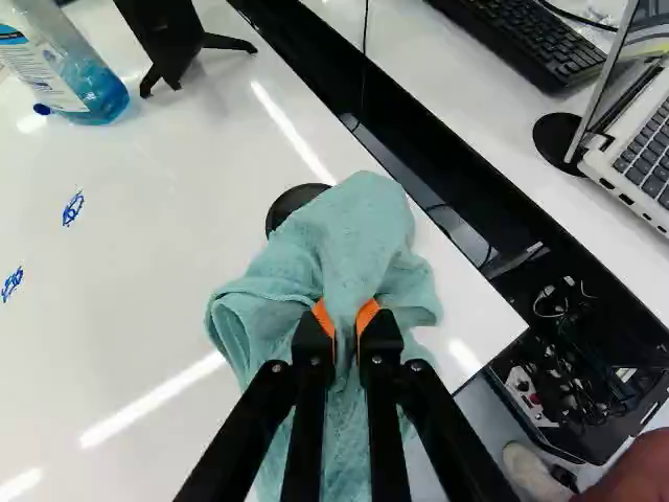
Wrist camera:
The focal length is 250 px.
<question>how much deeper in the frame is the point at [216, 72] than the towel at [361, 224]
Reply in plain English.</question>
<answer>The gap is 11.4cm.</answer>
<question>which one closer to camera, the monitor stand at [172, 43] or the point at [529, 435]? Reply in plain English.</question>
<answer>It looks like the monitor stand at [172, 43] is nearer.</answer>
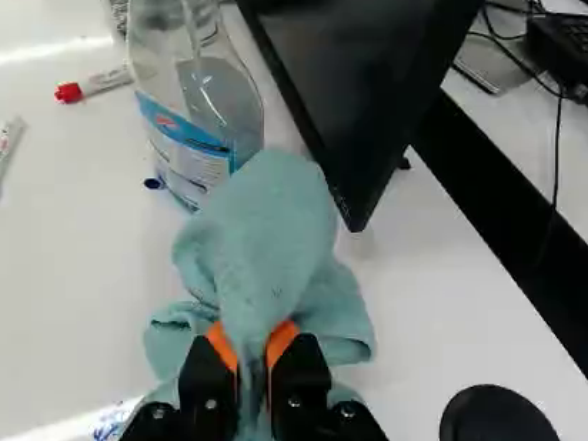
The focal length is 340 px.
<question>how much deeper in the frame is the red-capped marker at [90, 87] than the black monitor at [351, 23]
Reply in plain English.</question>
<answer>The gap is 17.2cm.</answer>
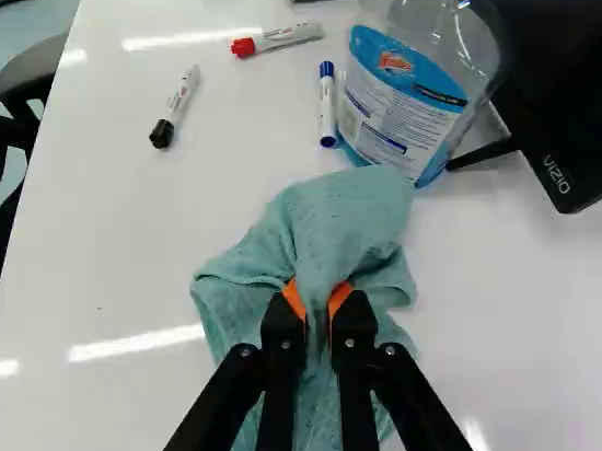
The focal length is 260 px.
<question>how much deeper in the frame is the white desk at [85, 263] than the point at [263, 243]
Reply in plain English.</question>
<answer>The gap is 2.9cm.</answer>
